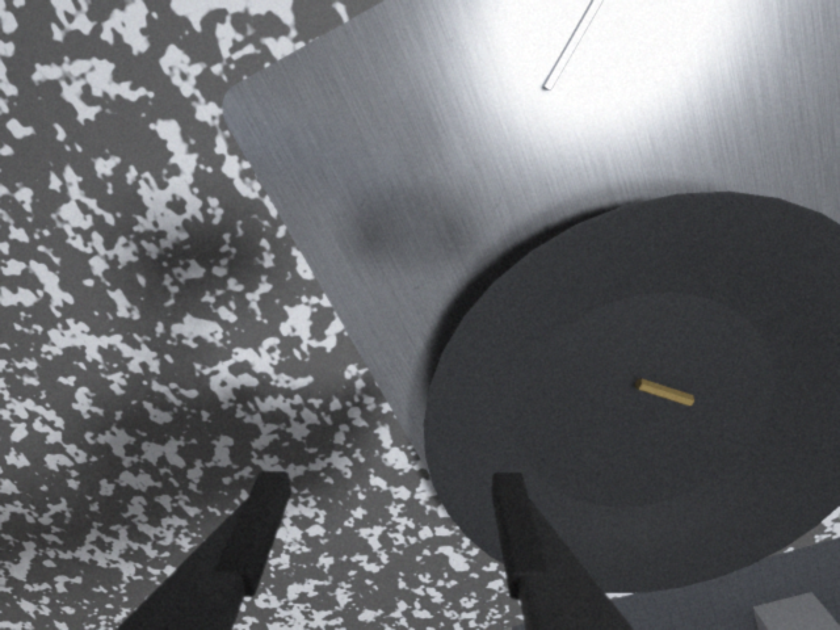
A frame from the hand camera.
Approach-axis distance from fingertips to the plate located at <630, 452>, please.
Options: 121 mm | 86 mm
121 mm
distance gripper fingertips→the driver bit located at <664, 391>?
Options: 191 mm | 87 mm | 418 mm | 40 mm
191 mm
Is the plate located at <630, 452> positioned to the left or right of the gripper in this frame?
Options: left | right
right
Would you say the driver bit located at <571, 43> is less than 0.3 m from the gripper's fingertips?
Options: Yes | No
Yes
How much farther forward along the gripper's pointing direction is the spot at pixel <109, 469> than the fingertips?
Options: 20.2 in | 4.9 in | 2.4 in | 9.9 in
4.9 in
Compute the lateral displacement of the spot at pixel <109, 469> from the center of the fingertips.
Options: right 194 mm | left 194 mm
left 194 mm
